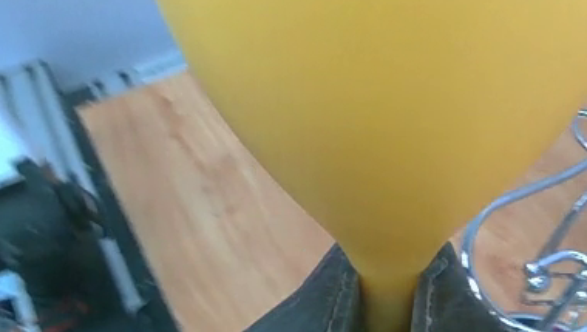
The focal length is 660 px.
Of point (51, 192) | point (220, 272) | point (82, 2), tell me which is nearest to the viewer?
point (51, 192)

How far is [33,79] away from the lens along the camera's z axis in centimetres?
81.5

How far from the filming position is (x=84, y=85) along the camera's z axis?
840 mm

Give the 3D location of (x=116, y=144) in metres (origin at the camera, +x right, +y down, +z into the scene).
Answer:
(-0.180, -0.022, 0.738)

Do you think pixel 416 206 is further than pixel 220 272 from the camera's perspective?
No

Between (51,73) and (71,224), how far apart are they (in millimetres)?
362

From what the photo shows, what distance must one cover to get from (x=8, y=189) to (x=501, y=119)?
0.496 m

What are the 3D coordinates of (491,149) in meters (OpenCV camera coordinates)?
(0.026, -0.002, 0.082)

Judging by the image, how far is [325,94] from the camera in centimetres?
7.9

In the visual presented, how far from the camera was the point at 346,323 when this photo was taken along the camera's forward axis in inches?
3.82

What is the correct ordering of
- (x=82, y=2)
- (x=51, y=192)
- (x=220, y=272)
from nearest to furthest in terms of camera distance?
1. (x=51, y=192)
2. (x=220, y=272)
3. (x=82, y=2)

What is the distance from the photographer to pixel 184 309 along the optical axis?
23.58 inches

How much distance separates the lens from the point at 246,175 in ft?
2.265

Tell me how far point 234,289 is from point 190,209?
104mm

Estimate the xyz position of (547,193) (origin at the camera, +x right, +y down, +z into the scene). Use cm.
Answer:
(25.3, 2.8, 62.9)

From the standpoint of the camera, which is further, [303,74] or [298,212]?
[298,212]

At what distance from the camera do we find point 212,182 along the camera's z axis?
68.9cm

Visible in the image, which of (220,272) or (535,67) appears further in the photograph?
(220,272)

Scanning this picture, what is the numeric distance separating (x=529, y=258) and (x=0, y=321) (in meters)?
0.465

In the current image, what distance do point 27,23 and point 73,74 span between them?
7.9 centimetres

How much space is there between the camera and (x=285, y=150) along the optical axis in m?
0.089

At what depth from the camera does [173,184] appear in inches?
27.29
